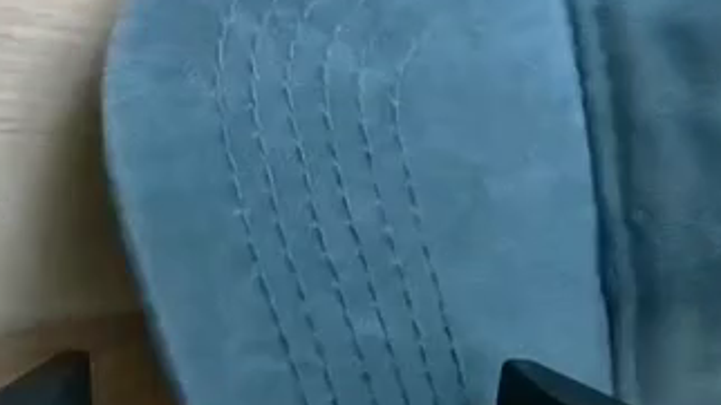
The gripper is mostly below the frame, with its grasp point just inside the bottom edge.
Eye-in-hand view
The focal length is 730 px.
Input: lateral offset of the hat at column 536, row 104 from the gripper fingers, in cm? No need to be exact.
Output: Something like 3 centimetres to the right.
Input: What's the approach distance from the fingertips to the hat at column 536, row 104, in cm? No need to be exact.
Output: Looks like 2 centimetres.
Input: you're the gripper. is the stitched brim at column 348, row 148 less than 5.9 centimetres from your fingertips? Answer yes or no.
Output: Yes
